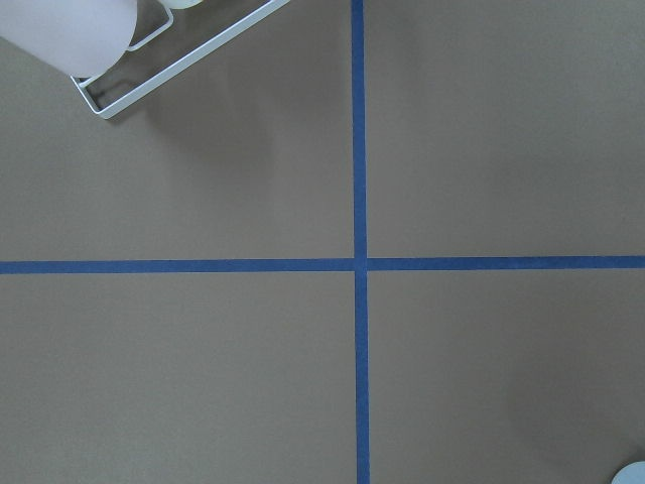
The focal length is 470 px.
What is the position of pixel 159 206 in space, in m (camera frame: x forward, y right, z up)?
(0.378, -0.131, 0.031)

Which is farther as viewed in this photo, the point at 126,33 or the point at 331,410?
the point at 331,410

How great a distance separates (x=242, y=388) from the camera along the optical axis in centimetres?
37.1

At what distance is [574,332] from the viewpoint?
0.362 m

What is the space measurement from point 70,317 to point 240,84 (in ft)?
0.764

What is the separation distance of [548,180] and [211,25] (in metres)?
0.295

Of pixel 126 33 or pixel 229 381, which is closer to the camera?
pixel 126 33

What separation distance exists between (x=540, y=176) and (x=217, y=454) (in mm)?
335

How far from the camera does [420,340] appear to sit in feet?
1.202

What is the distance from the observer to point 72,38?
0.267 m

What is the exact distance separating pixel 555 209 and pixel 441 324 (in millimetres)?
126

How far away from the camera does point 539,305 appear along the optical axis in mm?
364

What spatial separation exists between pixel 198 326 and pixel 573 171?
32.0 cm

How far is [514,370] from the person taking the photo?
363 mm

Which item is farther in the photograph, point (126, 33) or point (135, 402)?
point (135, 402)

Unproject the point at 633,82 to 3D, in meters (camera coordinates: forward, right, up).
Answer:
(0.366, 0.244, 0.128)

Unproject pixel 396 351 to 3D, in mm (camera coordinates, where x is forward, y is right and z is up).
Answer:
(367, 58, -84)

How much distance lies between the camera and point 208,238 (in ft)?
1.231

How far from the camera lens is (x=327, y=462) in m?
0.367

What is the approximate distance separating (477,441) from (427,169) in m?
0.214

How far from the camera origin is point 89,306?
1.240 feet
